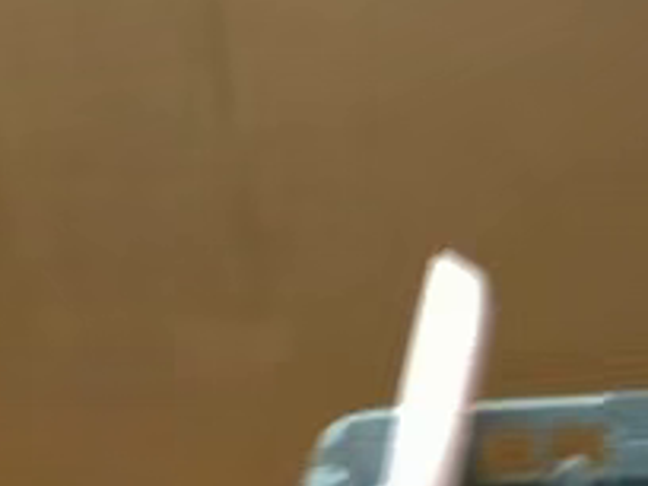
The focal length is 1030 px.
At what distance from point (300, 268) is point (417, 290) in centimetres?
7.1

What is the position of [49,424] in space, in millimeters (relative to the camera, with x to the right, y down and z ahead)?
(-187, 123, 678)

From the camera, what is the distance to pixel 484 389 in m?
0.628

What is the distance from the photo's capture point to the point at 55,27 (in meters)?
0.616

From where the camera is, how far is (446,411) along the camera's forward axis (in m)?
0.358

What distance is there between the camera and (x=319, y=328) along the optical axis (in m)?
0.635

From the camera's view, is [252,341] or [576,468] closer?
[576,468]

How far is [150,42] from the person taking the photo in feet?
2.005

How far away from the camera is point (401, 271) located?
2.036 ft

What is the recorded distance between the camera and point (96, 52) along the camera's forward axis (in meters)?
0.616

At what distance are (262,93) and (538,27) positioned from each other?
155 millimetres

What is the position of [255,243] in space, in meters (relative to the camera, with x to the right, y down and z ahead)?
(-0.043, 0.001, 0.629)

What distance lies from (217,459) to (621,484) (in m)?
0.261

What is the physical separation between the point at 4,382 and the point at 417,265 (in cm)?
28.8

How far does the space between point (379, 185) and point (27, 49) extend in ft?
0.754

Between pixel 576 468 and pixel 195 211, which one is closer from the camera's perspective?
pixel 576 468

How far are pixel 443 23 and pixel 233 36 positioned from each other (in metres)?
0.118

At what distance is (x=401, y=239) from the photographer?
0.616 m

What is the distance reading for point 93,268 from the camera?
64.8 centimetres

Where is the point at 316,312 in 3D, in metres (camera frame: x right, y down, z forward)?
(-0.007, 0.043, 0.633)
